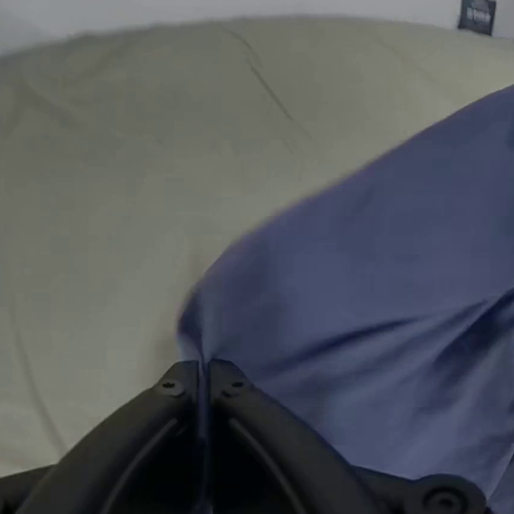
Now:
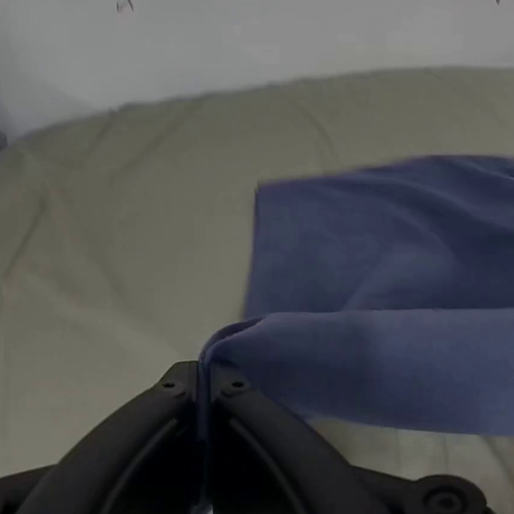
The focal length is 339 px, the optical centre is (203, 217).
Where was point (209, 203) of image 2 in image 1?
[165, 88]
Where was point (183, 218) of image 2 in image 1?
[147, 97]
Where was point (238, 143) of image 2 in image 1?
[185, 56]
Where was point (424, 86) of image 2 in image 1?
[335, 28]
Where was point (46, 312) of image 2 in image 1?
[46, 158]
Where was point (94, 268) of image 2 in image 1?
[81, 128]
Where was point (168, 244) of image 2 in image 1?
[137, 111]
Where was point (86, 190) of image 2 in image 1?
[64, 86]
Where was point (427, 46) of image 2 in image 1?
[346, 2]
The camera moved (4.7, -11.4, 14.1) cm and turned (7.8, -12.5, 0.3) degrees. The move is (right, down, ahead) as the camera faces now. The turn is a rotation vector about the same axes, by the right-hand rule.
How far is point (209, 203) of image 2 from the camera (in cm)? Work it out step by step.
Same point in image 1: (165, 88)
Lens distortion: too large to triangulate
Depth ≈ 38.6 cm
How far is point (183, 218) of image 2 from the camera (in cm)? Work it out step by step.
Same point in image 1: (147, 97)
Lens distortion: too large to triangulate
Depth ≈ 37.7 cm
